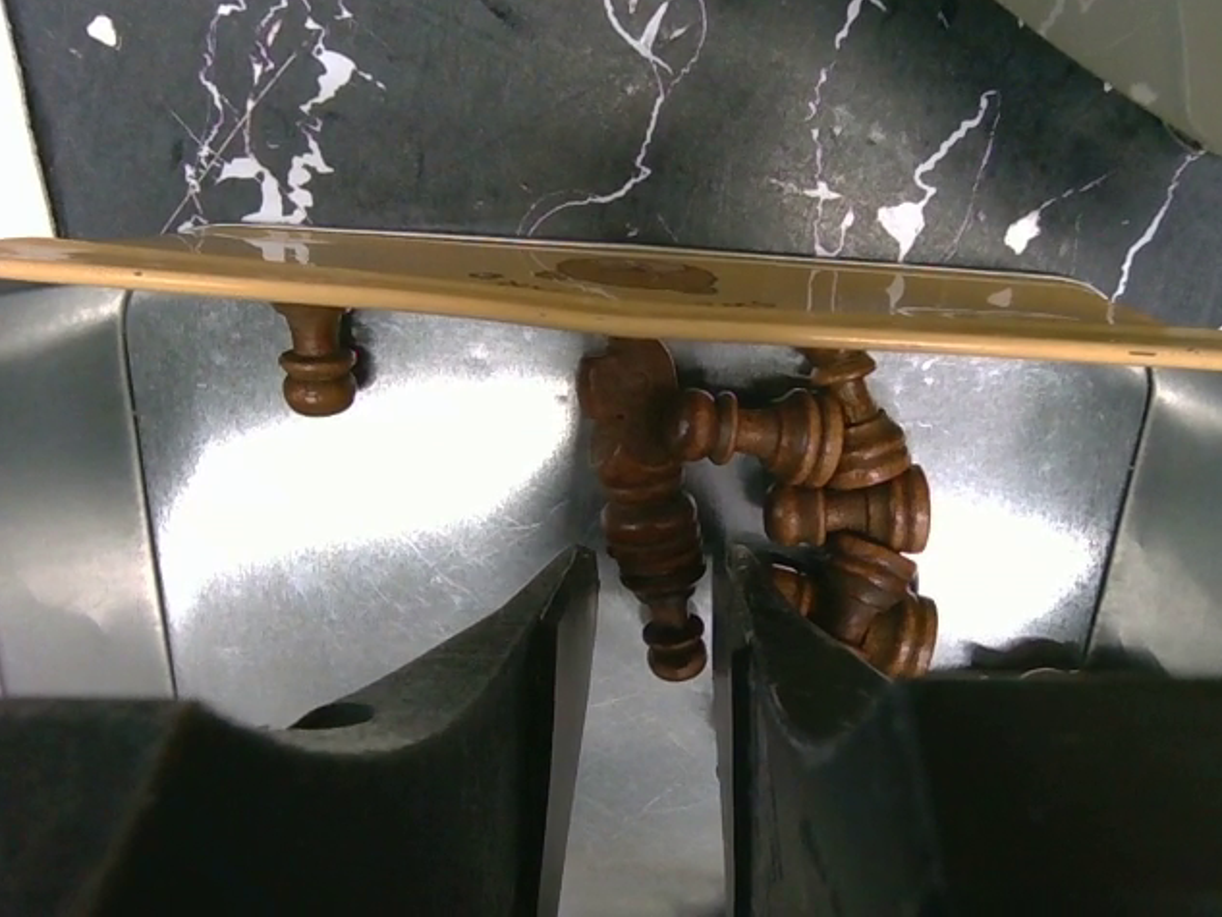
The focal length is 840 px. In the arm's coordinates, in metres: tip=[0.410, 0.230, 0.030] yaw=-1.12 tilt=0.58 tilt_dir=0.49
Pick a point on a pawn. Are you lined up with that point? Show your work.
Pawn: pixel (319, 385)
Going straight down, the gripper lands at: (648, 561)
Gap right in the image ≈ -0.053 m
Gap up in the image ≈ 0.033 m
Image right, in the arm's axes = (cos(yaw), sin(yaw)) = (cos(-1.12), sin(-1.12)) = (0.436, -0.900)
Image up, in the arm's axes = (-sin(yaw), cos(yaw)) = (0.900, 0.436)
Move = gap right × image right + gap up × image up = -0.053 × (0.436, -0.900) + 0.033 × (0.900, 0.436) = (0.007, 0.062) m
Goal = tip + move = (0.410, 0.230) + (0.007, 0.062) = (0.417, 0.292) m
Length of the move = √(0.007² + 0.062²) = 0.062 m
Lined up (within 0.02 m)? 0.062 ≥ 0.02, so no
